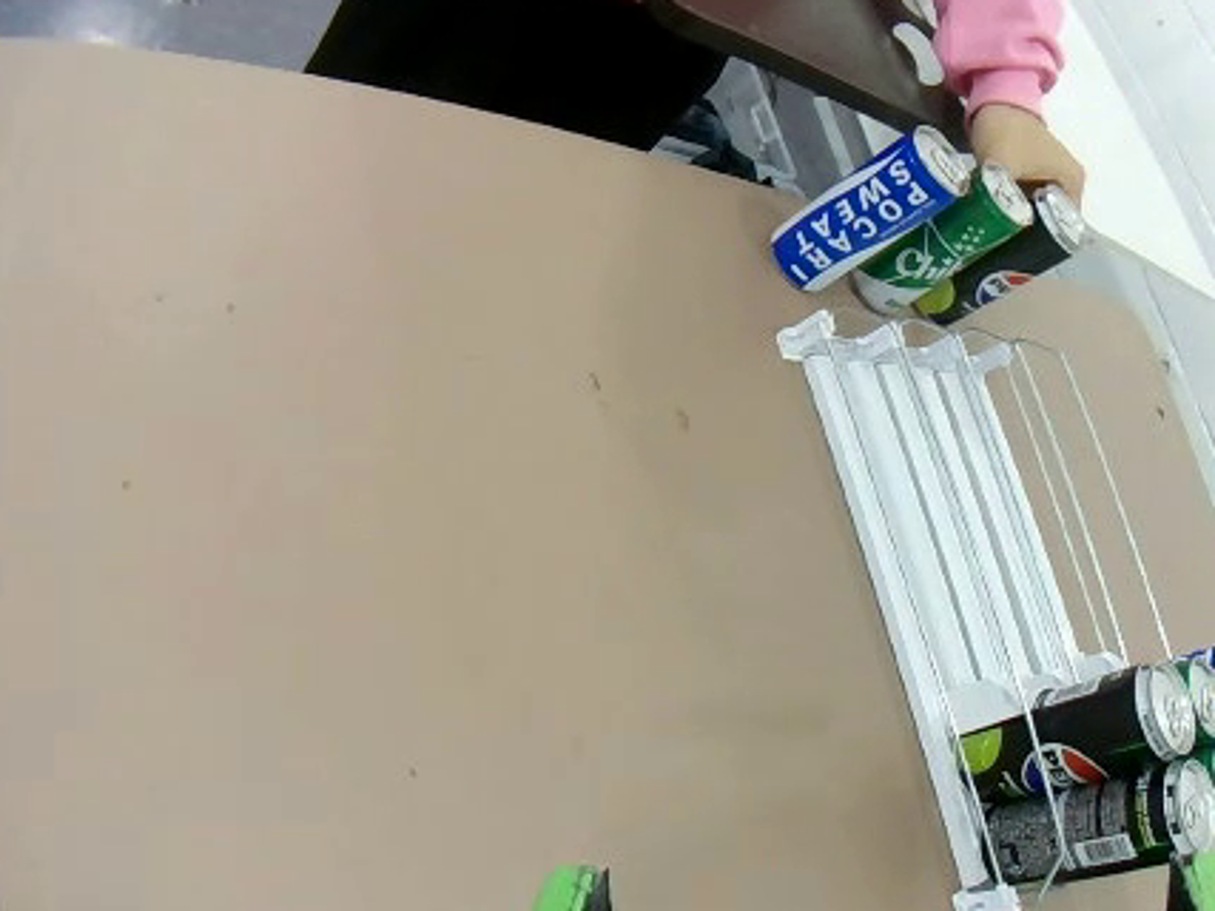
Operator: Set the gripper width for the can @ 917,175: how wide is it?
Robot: 1.9 inches.
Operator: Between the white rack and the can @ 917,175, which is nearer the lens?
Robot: The can.
